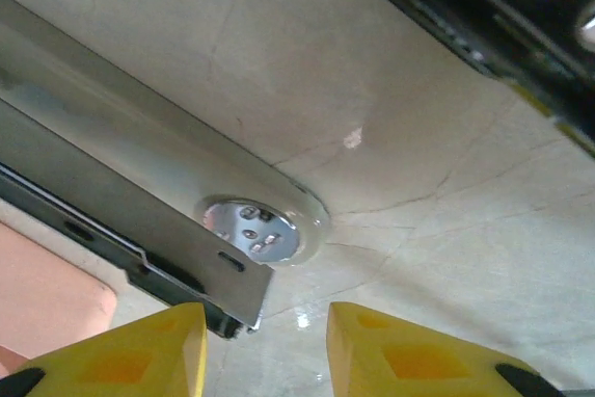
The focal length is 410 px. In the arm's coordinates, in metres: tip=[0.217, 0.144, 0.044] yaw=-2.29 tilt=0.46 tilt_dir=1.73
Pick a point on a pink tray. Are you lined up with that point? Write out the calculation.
Pink tray: pixel (3, 283)
Where the gripper would land: (272, 297)
Gap right in the image ≈ -0.120 m
Gap up in the image ≈ -0.065 m (measured in the arm's xy plane; from this camera angle, the point appears above the landing spot)
Image right, in the arm's axes = (cos(yaw), sin(yaw)) = (cos(-2.29), sin(-2.29)) = (-0.659, -0.752)
Image up, in the arm's axes = (-sin(yaw), cos(yaw)) = (0.752, -0.659)
Move = gap right * image right + gap up * image up = -0.120 * (-0.659, -0.752) + (-0.065) * (0.752, -0.659) = (0.030, 0.133) m
New position = tip + move = (0.217, 0.144) + (0.030, 0.133) = (0.247, 0.277) m
Distance to move = sqrt(0.030^2 + 0.133^2) = 0.136 m
Lined up (within 0.02 m)? 0.136 >= 0.02, so no
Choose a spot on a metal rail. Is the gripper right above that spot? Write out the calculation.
Metal rail: pixel (86, 168)
Where the gripper would land: (272, 297)
Gap right in the image ≈ -0.044 m
Gap up in the image ≈ 0.028 m
Image right, in the arm's axes = (cos(yaw), sin(yaw)) = (cos(-2.29), sin(-2.29)) = (-0.659, -0.752)
Image up, in the arm's axes = (-sin(yaw), cos(yaw)) = (0.752, -0.659)
Move = gap right * image right + gap up * image up = -0.044 * (-0.659, -0.752) + 0.028 * (0.752, -0.659) = (0.050, 0.015) m
New position = tip + move = (0.217, 0.144) + (0.050, 0.015) = (0.267, 0.159) m
Distance to move = sqrt(0.050^2 + 0.015^2) = 0.052 m
Lined up (within 0.02 m)? 0.052 >= 0.02, so no
